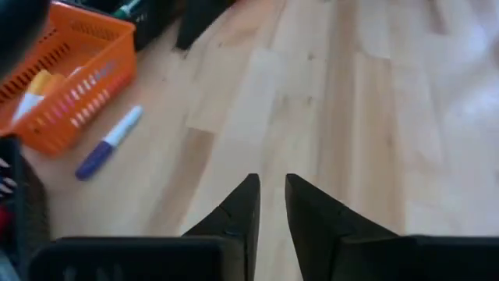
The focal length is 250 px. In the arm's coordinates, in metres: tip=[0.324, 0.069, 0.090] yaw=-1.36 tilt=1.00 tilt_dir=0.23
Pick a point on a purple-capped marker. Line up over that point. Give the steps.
Purple-capped marker: at (99, 155)
Spot straight below the gripper: (268, 249)
Error right in the picture ≈ -0.147 m
Error up in the picture ≈ 0.073 m
Picture right, in the arm's axes = (cos(yaw), sin(yaw)) = (cos(-1.36), sin(-1.36)) = (0.209, -0.978)
Picture up, in the arm's axes = (-sin(yaw), cos(yaw)) = (0.978, 0.209)
Move = error right * picture right + error up * picture up = -0.147 * (0.209, -0.978) + 0.073 * (0.978, 0.209) = (0.041, 0.159) m
New position = tip + move = (0.324, 0.069) + (0.041, 0.159) = (0.365, 0.228) m
Length of the move = sqrt(0.041^2 + 0.159^2) = 0.164 m
Lined up before the move (within 0.02 m)? 0.164 >= 0.02, so no
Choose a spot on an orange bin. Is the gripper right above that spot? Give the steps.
Orange bin: at (86, 42)
Spot straight below the gripper: (268, 249)
Error right in the picture ≈ -0.205 m
Error up in the picture ≈ 0.217 m
Picture right, in the arm's axes = (cos(yaw), sin(yaw)) = (cos(-1.36), sin(-1.36)) = (0.209, -0.978)
Picture up, in the arm's axes = (-sin(yaw), cos(yaw)) = (0.978, 0.209)
Move = error right * picture right + error up * picture up = -0.205 * (0.209, -0.978) + 0.217 * (0.978, 0.209) = (0.169, 0.246) m
New position = tip + move = (0.324, 0.069) + (0.169, 0.246) = (0.493, 0.315) m
Length of the move = sqrt(0.169^2 + 0.246^2) = 0.298 m
Lined up (within 0.02 m)? 0.298 >= 0.02, so no
